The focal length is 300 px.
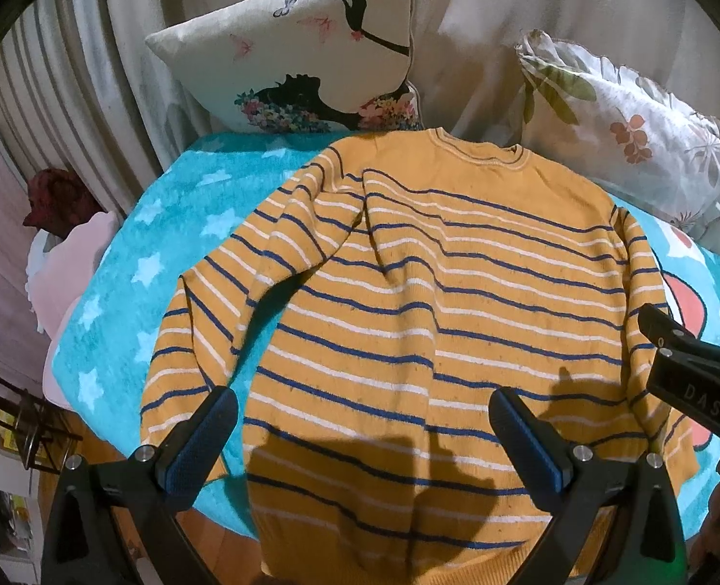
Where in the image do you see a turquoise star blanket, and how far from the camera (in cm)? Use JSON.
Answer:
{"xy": [124, 276], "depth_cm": 29.8}

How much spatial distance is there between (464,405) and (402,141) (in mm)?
333

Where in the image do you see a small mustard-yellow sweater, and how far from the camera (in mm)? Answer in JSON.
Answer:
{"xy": [416, 291], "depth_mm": 220}

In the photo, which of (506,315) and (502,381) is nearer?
(502,381)

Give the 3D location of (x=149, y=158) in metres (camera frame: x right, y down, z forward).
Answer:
(-0.464, -0.299, 0.487)

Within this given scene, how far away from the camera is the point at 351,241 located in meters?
0.29

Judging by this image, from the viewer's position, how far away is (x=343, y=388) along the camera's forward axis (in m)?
0.21

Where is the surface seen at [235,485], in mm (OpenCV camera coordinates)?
(-97, 148, 180)

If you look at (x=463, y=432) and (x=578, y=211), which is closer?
(x=463, y=432)

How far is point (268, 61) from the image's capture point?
26.4 cm

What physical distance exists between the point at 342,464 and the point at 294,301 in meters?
0.14

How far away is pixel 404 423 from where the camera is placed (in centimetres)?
17.6

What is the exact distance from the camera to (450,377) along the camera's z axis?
20.9 cm

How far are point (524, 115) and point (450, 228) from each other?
235mm

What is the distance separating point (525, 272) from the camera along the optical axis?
25.7 cm

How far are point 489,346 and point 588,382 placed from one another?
101mm

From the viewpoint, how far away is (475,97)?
1.147 ft

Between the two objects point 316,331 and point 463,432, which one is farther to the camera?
point 316,331

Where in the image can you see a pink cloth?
(67, 266)

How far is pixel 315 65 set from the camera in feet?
0.89
